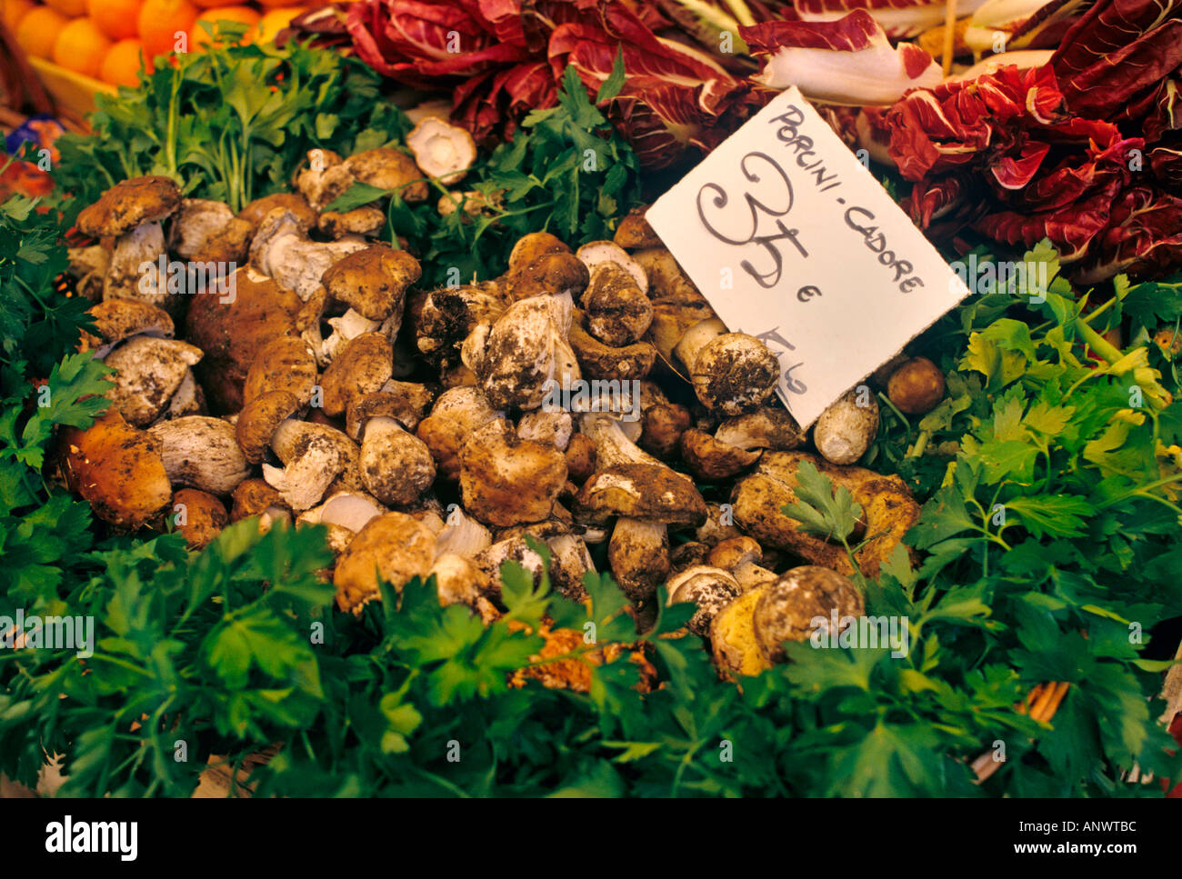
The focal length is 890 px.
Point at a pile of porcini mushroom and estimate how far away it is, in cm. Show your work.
Position in the image: (461, 404)
Edge pixels: (77, 286), (910, 523)
Size in the image = √((910 - 77)² + (523 - 286)²) = 866 px
Real size ≈ 62.5 cm
Distance = focal length · real size / size in the image = 890 · 62.5 / 866 = 64.2 cm
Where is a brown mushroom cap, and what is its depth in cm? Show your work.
Position in the image: (237, 334)
Edge pixels: (205, 394), (268, 278)
Size in the image = √((268 - 205)² + (394 - 278)²) = 132 px
Real size ≈ 10.4 cm
Distance = focal length · real size / size in the image = 890 · 10.4 / 132 = 70.1 cm
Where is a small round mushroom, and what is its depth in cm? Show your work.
Position in the image: (639, 519)
Edge pixels: (638, 464), (642, 600)
Size in the image = √((642 - 638)² + (600 - 464)²) = 136 px
Real size ≈ 9.2 cm
Distance = focal length · real size / size in the image = 890 · 9.2 / 136 = 60.2 cm
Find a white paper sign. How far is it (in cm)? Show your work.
Position in the image: (805, 253)
Edge pixels: (717, 149), (890, 357)
Size in the image = √((890 - 717)² + (357 - 149)²) = 271 px
Real size ≈ 20.6 cm
Distance = focal length · real size / size in the image = 890 · 20.6 / 271 = 67.7 cm
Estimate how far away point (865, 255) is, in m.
0.665
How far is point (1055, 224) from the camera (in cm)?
67.5
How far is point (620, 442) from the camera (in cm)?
65.2
